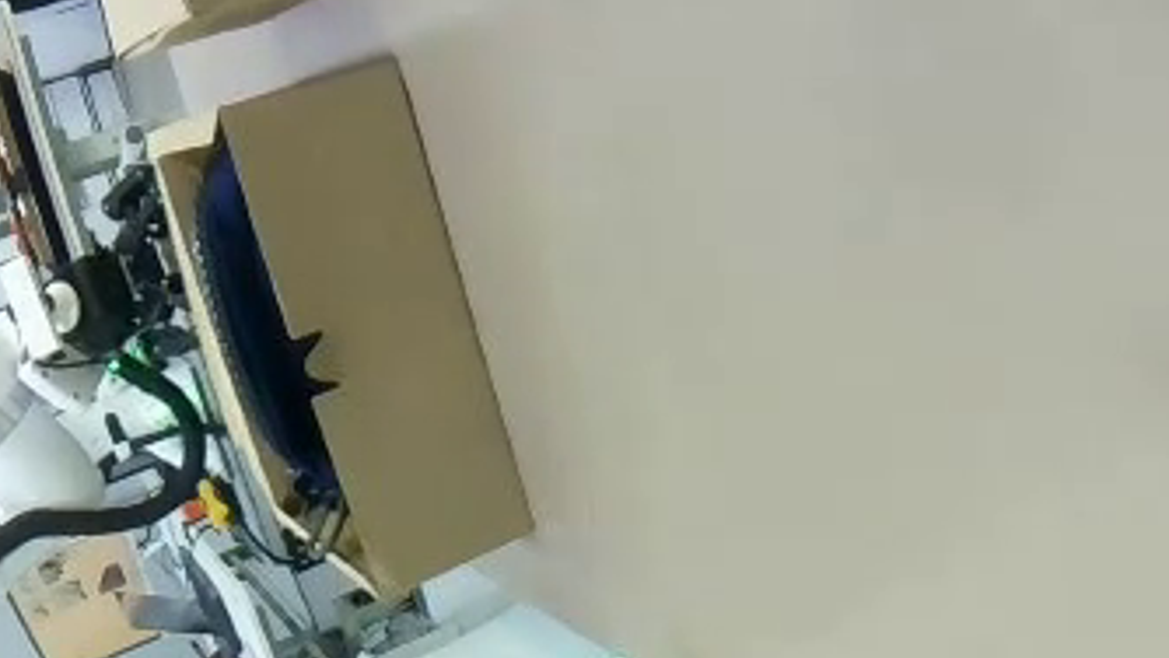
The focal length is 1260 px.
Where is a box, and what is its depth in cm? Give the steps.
Pixel: (337, 176)
Endpoints: (268, 100), (412, 587)
Size in the image = √((412 − 268)² + (587 − 100)²) = 508 px
True size ≈ 23.3 cm
Distance = focal length × true size ÷ size in the image = 1260 × 23.3 ÷ 508 = 57.8 cm
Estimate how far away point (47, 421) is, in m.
0.974
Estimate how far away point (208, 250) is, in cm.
60.9
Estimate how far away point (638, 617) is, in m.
0.551
